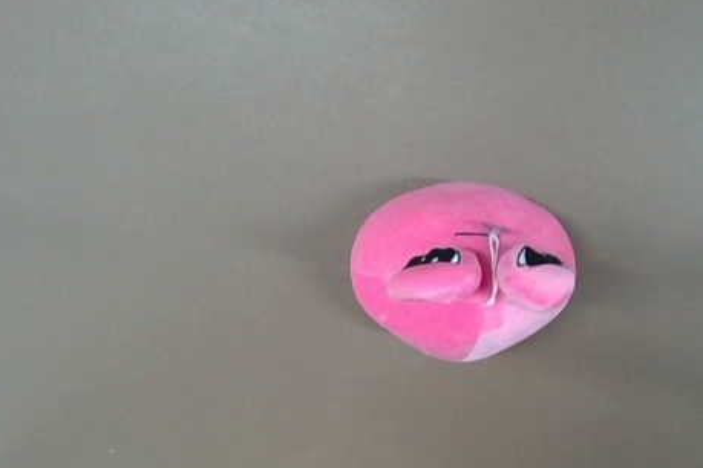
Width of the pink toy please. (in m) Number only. 0.175
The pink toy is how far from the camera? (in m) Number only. 0.392
